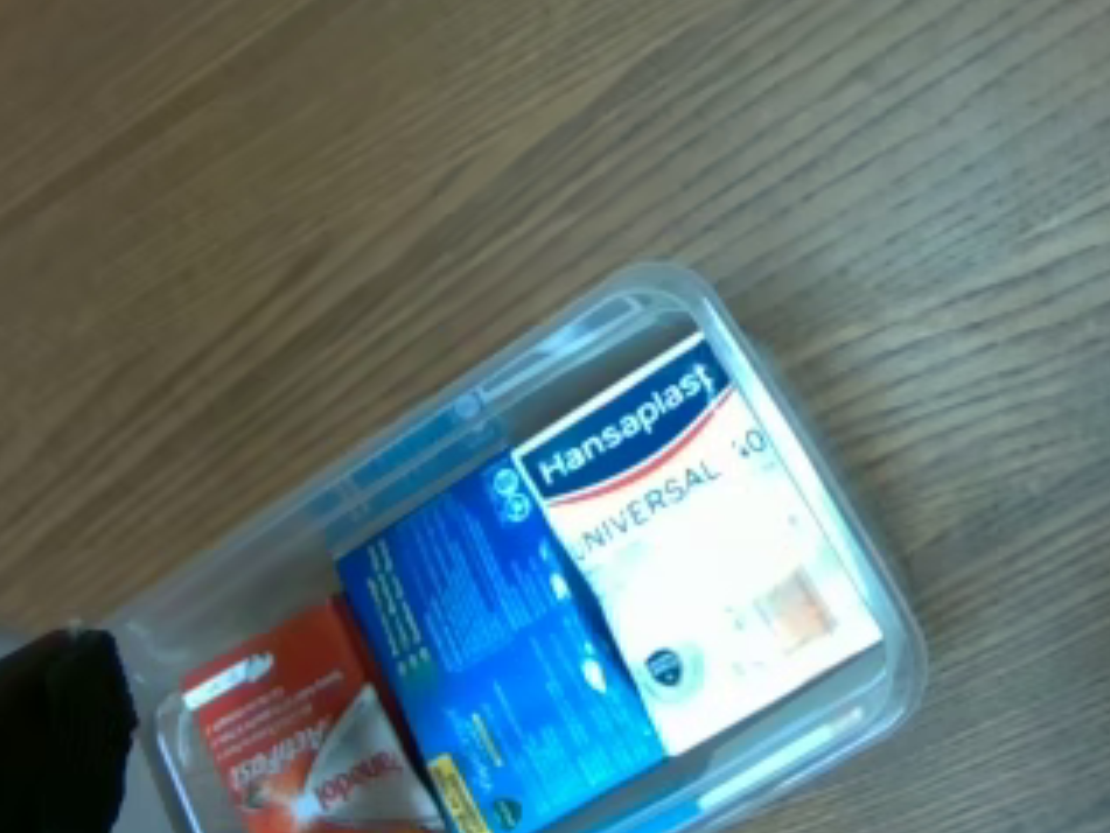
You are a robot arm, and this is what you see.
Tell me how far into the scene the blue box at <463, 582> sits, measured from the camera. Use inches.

14.9 in

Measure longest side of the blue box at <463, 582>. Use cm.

10.9 cm

